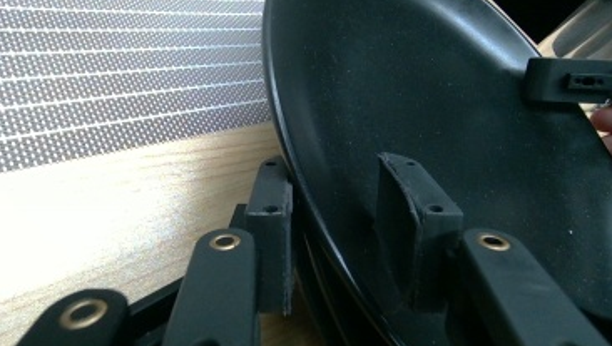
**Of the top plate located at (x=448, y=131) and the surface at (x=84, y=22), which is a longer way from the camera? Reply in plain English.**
The top plate located at (x=448, y=131) is further away.

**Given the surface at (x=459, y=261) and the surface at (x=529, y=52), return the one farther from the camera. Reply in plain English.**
That would be the surface at (x=529, y=52).

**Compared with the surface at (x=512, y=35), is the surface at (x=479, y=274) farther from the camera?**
no

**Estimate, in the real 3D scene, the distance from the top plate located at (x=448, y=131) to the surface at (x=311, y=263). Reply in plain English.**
They're about 0.121 m apart.

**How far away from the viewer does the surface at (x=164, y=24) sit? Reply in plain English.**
It's about 0.175 m away.

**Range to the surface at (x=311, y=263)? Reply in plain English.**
Close to 0.089 m.

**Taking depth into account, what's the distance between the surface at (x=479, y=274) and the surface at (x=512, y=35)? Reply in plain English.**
Roughly 0.204 m in a straight line.

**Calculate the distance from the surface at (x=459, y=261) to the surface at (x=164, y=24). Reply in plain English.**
It comes to 0.170 m.

